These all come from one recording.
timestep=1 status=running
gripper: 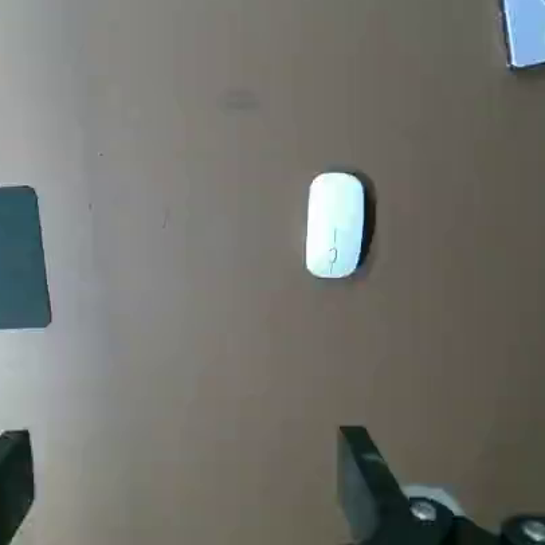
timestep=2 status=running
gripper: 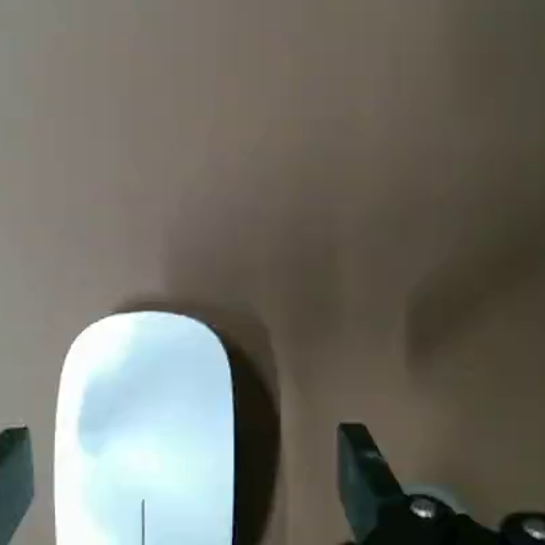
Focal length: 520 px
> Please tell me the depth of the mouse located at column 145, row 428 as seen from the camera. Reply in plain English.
Looks like 6.4 inches.
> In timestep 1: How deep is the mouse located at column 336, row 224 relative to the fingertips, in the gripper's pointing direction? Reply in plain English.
15.5 inches.
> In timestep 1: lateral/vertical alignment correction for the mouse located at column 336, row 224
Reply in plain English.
Adjust 5.1 inches to the right and 1.4 inches up.
